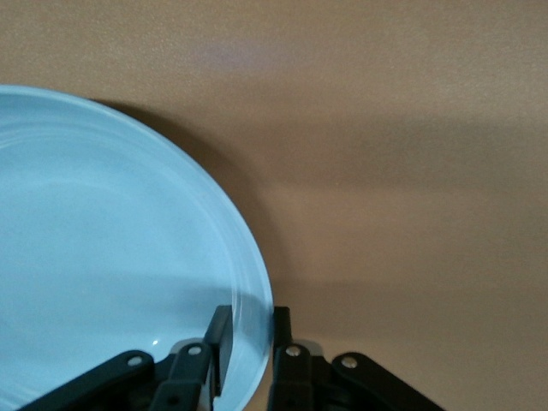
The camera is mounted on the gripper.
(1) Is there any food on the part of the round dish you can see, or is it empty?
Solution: The part of the dish I can see is empty.
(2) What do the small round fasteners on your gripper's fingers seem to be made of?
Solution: Shiny metal
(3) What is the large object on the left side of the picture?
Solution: A light blue plate
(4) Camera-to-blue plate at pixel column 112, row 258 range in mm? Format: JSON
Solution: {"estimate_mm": 163}
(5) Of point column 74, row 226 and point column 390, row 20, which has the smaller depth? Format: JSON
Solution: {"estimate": "point column 390, row 20"}
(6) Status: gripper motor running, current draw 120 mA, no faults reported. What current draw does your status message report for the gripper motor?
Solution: The gripper motor's current draw is reported as 120 mA.
